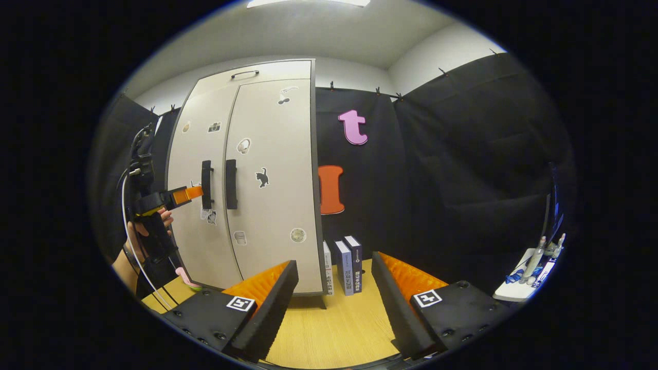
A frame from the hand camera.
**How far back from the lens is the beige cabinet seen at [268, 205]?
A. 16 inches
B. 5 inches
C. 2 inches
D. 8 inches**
A.

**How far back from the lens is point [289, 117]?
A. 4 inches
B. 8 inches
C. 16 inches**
C.

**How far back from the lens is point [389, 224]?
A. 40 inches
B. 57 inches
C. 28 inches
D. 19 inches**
A.

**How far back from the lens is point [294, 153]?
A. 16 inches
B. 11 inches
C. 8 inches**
A.

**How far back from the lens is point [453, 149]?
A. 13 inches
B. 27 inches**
B.

